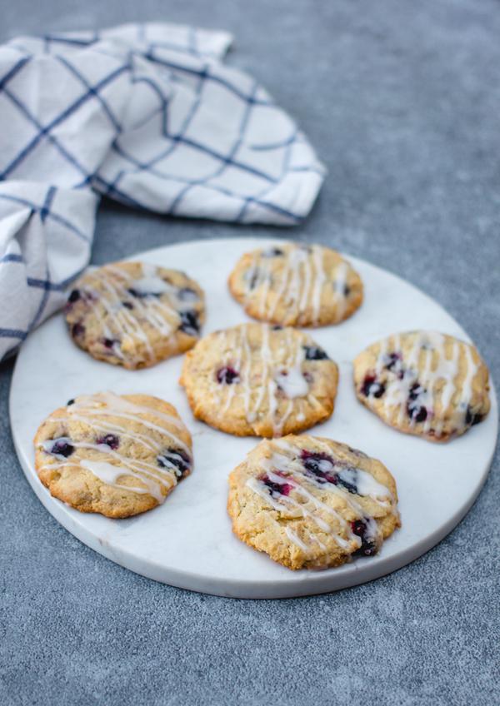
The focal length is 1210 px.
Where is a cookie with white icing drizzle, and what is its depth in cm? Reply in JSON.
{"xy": [312, 502], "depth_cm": 58.8}
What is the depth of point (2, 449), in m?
0.654
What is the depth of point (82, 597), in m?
0.587
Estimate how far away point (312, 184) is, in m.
0.813
